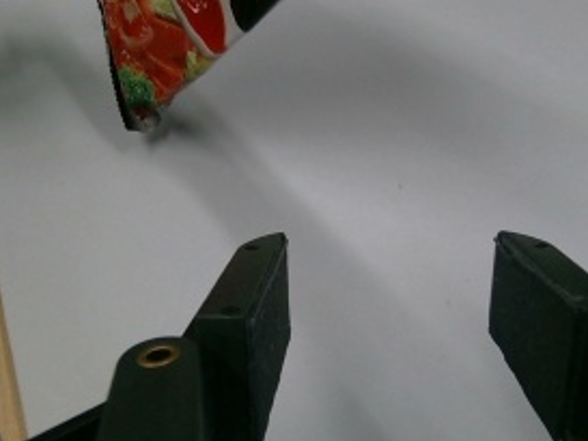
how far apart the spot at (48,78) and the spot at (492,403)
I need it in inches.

13.2in

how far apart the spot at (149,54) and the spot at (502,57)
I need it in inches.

8.4in

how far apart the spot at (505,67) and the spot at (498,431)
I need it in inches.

9.0in

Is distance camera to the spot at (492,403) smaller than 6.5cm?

no

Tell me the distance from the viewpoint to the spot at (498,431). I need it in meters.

0.133m

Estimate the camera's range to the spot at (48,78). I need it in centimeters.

33.5cm

